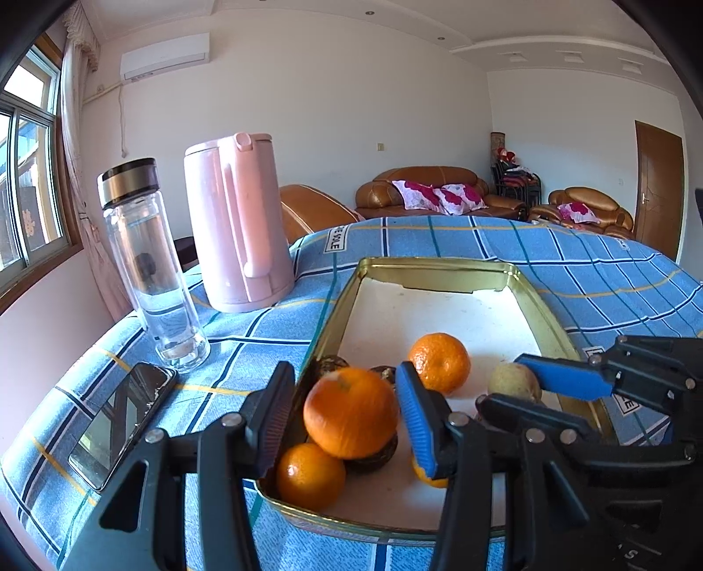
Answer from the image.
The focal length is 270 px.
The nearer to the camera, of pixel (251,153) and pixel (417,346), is pixel (417,346).
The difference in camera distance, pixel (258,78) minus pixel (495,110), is -143.0 cm.
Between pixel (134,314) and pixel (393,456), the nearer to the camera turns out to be pixel (393,456).
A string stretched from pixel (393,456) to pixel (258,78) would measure 271.1 cm.
